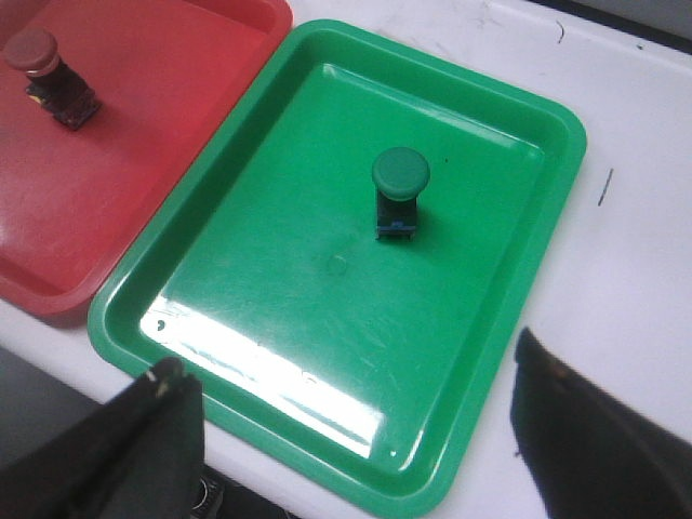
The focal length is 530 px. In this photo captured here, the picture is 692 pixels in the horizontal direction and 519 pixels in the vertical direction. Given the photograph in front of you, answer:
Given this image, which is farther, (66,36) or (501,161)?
(66,36)

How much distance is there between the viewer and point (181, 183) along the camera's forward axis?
1.306 ft

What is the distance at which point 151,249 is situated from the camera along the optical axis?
1.240ft

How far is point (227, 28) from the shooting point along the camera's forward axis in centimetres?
49.3

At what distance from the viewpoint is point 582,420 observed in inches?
3.30

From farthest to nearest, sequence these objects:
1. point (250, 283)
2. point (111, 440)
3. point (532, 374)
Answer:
point (250, 283)
point (532, 374)
point (111, 440)

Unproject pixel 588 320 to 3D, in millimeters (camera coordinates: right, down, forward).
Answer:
(175, 52, 382)

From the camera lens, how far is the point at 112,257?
374 millimetres

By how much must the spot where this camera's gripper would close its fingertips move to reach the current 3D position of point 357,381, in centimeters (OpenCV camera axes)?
(0.7, 6.0, 24.8)

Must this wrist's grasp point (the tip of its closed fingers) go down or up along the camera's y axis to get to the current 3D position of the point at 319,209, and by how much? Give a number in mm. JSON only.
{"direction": "up", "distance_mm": 62}

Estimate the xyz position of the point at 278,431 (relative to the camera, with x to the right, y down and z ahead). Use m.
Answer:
(-0.040, 0.115, 0.332)

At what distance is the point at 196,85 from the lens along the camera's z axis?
0.47 m

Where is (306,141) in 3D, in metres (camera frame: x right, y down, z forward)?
(-0.030, -0.088, 0.443)

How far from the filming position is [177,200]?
392 millimetres

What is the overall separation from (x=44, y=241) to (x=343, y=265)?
0.23 m

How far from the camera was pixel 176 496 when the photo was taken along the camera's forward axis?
0.334 ft

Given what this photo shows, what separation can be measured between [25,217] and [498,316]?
360mm

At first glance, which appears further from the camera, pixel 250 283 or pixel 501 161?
pixel 501 161

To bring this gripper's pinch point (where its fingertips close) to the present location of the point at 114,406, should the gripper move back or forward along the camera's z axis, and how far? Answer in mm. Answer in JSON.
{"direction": "back", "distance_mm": 26}

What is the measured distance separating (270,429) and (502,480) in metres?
0.15

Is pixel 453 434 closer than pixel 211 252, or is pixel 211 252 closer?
pixel 453 434

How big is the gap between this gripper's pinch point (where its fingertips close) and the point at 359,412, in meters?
0.25

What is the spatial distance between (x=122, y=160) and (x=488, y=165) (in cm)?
29.7

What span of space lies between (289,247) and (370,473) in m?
0.17

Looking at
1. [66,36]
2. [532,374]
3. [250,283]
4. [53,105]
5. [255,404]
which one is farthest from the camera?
[66,36]

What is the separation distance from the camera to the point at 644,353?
0.37m

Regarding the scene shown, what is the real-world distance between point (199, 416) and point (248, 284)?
0.922 feet
